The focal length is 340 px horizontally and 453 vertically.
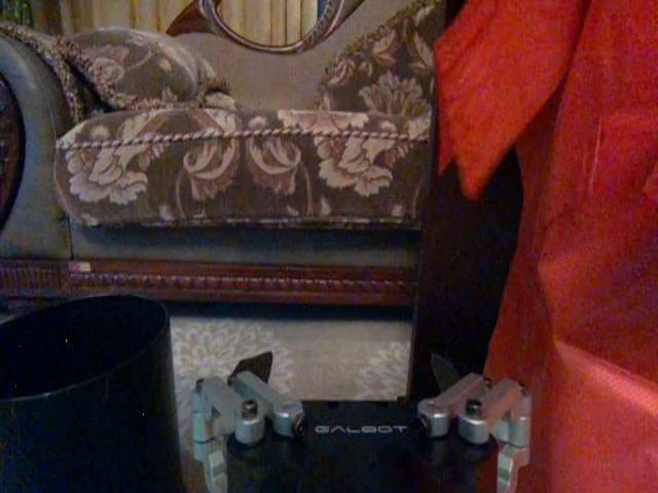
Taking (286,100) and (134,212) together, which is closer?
(134,212)

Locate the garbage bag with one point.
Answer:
(575, 227)

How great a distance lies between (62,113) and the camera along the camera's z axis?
866mm

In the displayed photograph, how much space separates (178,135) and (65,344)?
0.442 meters

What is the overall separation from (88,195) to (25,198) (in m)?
0.227

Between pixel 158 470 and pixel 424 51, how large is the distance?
1.443 meters

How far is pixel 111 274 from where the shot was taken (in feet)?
3.024

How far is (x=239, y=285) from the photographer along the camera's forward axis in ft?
3.124

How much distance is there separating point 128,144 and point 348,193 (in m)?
0.538

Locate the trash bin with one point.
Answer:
[82, 390]

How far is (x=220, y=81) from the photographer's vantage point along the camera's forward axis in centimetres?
153.3

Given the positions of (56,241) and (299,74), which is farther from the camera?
(299,74)

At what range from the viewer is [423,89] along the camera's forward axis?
1.400 meters

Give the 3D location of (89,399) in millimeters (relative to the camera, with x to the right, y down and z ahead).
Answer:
(-265, 119, 363)

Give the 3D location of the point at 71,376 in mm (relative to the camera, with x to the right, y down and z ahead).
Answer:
(-407, 144, 519)

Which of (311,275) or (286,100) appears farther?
(286,100)

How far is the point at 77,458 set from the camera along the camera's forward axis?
0.366 m

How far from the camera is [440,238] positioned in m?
0.565

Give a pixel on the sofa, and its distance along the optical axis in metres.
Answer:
(247, 154), 0.813 metres

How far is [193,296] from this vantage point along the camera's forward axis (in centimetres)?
95.0
